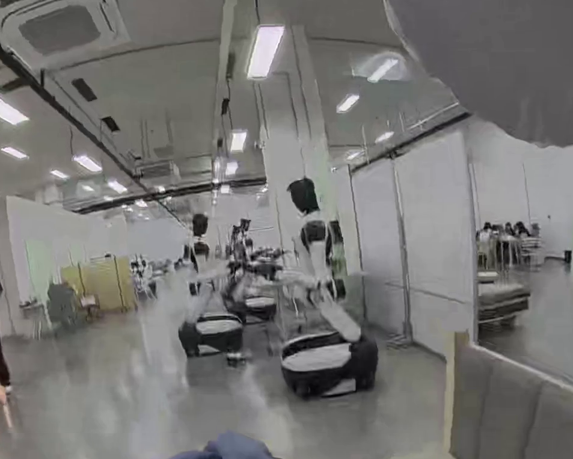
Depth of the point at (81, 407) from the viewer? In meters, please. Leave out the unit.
2.36
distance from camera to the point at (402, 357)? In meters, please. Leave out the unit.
2.81
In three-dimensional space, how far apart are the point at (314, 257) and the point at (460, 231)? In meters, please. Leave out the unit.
1.10
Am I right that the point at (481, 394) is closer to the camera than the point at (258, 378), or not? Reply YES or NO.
YES
